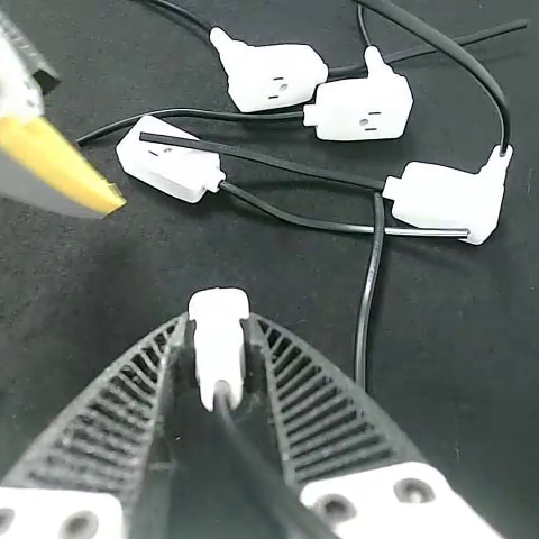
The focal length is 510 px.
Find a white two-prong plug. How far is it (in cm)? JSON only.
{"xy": [219, 359], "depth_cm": 12.3}
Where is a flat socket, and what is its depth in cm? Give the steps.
Location: (171, 161)
Endpoints: (125, 137), (219, 184)
Apparent span = √((219 - 125)² + (184 - 137)²) = 105 px
Real span ≈ 5.6 cm
Distance from the camera = focal length × real span / apparent span = 510 × 5.6 / 105 = 27.2 cm
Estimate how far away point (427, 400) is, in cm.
23.2
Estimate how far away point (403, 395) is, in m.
0.233
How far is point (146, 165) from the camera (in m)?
0.265
